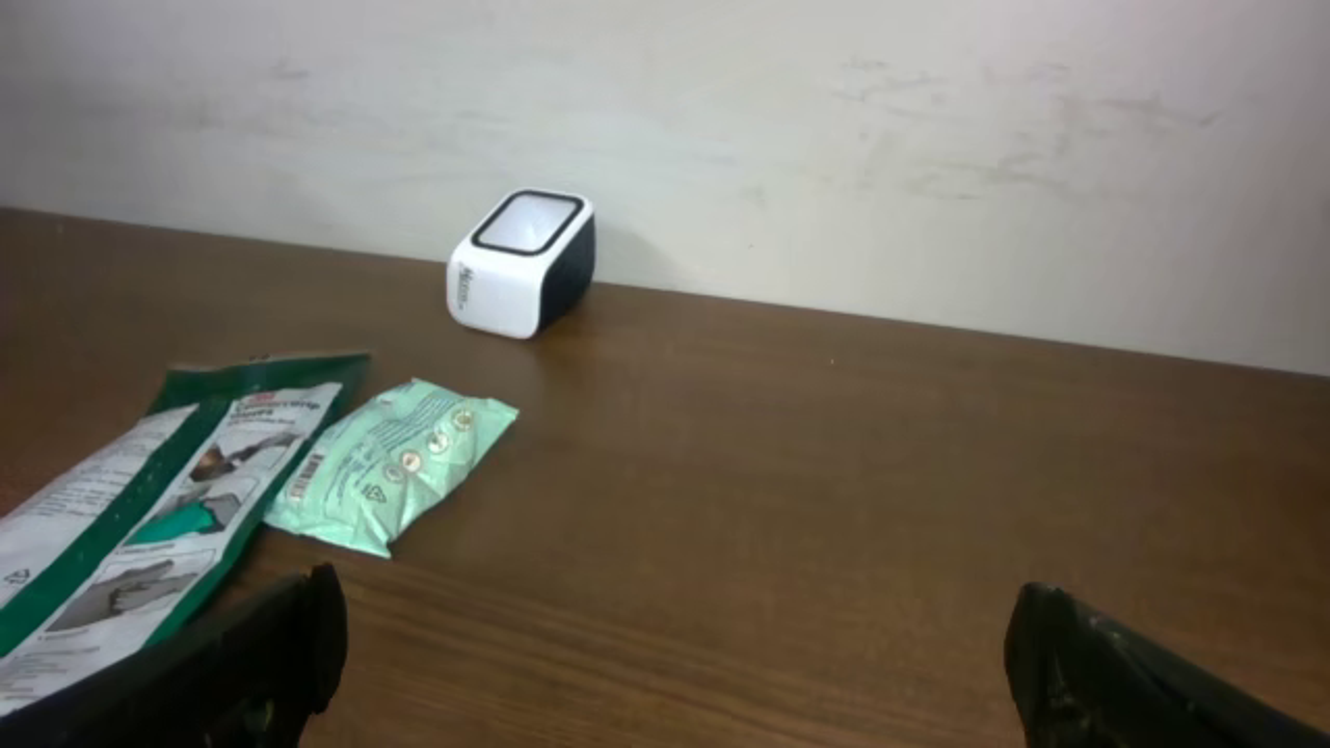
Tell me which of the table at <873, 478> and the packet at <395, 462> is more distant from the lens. Between the table at <873, 478> and the packet at <395, 462>, the more distant from the lens is the table.
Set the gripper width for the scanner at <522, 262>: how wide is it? The scanner at <522, 262> measures 11.8 cm across.
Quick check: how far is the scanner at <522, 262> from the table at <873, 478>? Going straight from the scanner at <522, 262> to the table at <873, 478> covers 30.3 cm.
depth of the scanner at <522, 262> The scanner at <522, 262> appears at a camera distance of 52.5 cm.
